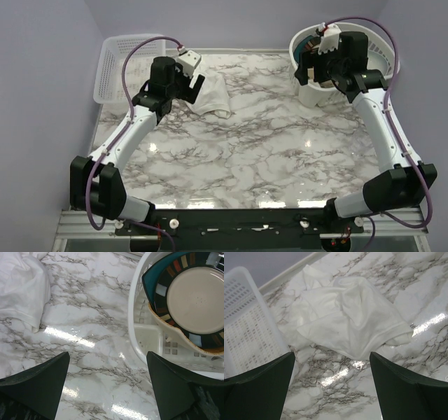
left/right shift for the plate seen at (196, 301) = 20.3 cm to the right
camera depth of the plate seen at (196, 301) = 32.0 cm
